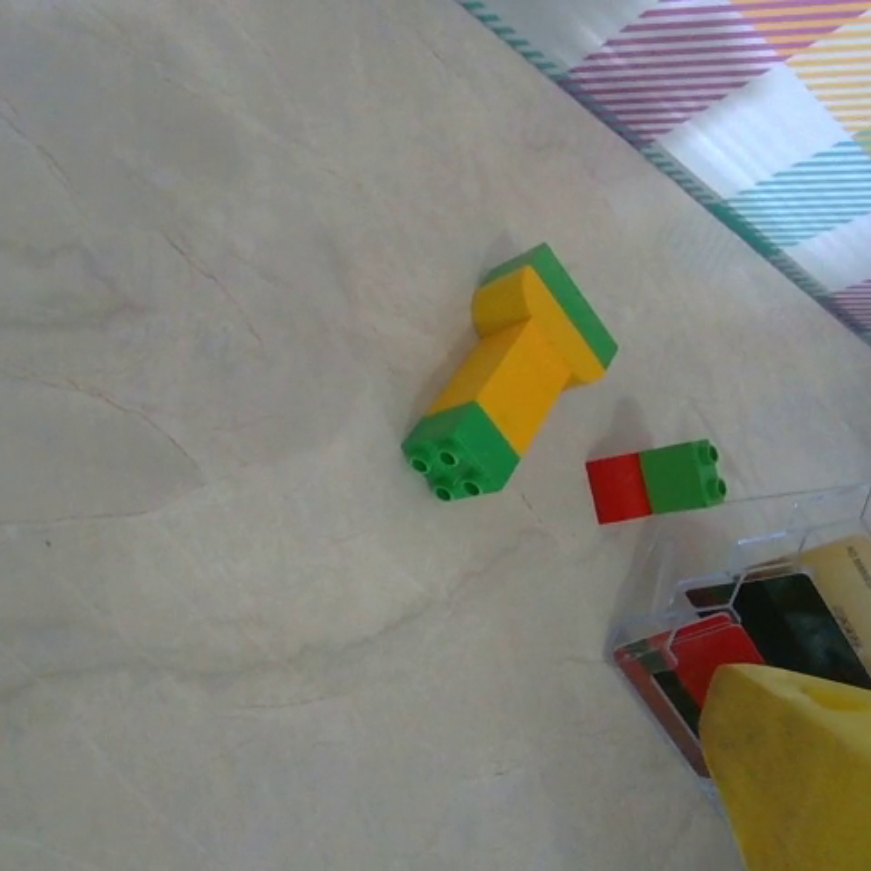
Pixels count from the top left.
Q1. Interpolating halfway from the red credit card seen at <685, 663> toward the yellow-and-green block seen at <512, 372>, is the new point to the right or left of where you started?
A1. Left.

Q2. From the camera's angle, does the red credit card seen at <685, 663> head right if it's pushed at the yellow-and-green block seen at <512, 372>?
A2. No.

